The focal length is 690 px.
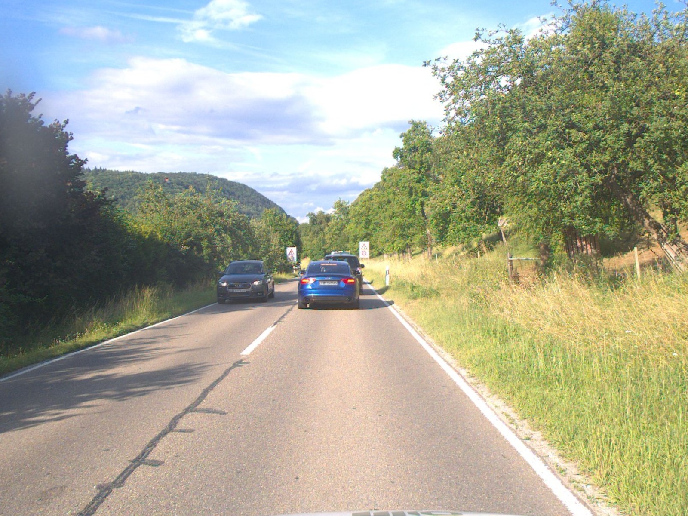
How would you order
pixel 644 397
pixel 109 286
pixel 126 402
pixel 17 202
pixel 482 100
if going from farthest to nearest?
pixel 109 286
pixel 17 202
pixel 482 100
pixel 126 402
pixel 644 397

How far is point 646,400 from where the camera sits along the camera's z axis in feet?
20.0

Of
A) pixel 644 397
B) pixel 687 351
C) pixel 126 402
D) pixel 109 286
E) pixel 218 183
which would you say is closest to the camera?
pixel 644 397

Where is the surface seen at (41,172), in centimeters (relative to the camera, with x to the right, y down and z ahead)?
(-810, -219, 1894)

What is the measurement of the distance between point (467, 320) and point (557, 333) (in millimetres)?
3993

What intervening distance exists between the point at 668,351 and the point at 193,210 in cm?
4206

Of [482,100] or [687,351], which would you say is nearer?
[687,351]

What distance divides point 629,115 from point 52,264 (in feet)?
48.9

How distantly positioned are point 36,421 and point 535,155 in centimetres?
957

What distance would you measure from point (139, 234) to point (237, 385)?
81.7ft

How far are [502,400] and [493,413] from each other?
0.64 meters

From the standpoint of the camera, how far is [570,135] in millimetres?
12960

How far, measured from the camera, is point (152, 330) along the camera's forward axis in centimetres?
1549

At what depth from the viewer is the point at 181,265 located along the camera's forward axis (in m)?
37.2

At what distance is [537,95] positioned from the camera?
13200 mm

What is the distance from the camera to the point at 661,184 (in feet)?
42.4

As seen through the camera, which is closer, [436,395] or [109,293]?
[436,395]

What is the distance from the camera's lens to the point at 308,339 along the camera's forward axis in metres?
12.9

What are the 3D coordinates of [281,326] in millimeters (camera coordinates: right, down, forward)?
(-1369, 1433, 15316)

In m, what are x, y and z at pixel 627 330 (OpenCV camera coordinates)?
(3.40, 0.83, 8.22)

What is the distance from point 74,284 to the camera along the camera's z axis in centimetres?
2107

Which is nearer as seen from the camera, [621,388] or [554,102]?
[621,388]

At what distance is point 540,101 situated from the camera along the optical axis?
42.8ft
